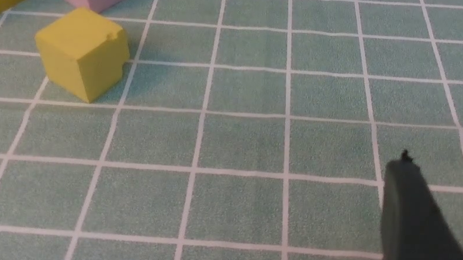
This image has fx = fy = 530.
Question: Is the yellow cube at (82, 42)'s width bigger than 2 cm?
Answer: yes

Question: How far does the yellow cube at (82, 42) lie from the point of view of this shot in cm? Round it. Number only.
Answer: 30

